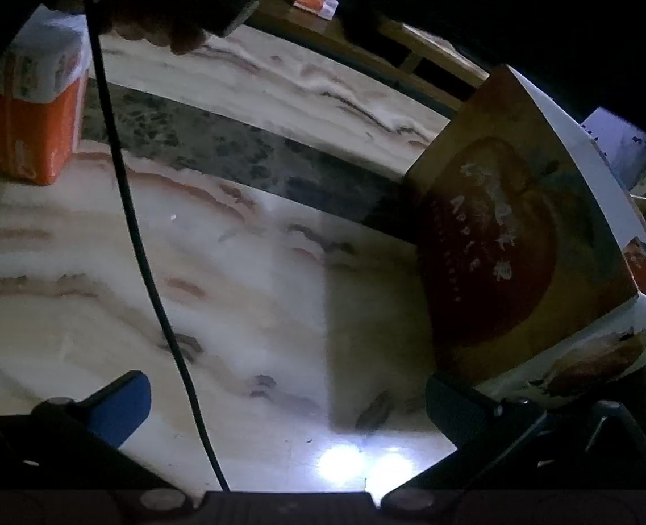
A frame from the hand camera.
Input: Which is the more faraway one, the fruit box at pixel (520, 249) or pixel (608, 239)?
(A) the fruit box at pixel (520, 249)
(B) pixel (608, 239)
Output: A
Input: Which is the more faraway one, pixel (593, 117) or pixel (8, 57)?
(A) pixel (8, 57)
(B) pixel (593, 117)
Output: B
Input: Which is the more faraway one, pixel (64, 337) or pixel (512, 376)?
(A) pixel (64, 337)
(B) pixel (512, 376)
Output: B
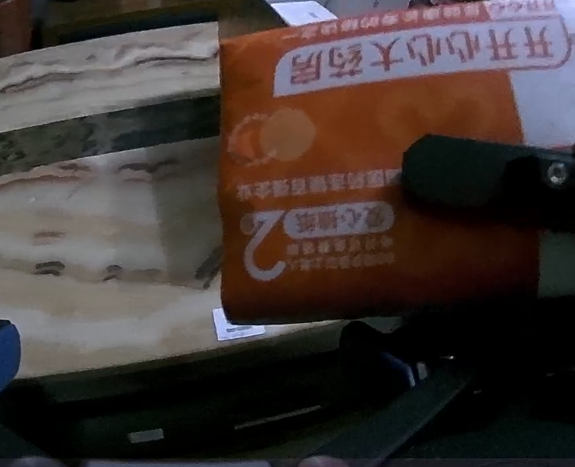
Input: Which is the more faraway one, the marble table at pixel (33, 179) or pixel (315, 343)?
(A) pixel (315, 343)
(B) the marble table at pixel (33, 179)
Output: B
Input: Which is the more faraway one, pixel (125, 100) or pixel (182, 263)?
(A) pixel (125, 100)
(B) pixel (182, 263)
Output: A
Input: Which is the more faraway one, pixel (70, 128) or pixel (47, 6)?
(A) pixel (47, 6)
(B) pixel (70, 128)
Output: A
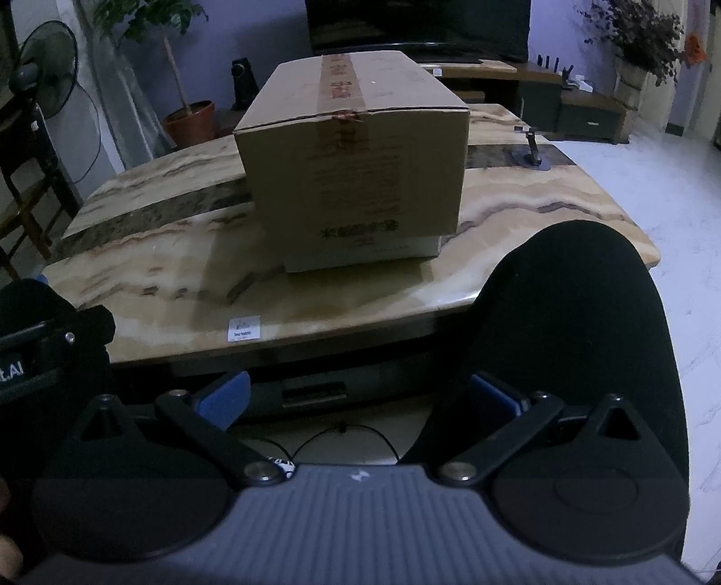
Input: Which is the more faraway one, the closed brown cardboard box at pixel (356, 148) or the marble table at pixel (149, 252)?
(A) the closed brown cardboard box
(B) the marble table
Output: B
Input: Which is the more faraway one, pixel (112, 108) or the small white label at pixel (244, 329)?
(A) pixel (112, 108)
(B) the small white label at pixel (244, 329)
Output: A
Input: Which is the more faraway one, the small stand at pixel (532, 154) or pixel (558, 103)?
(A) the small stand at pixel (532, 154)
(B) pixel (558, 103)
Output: B
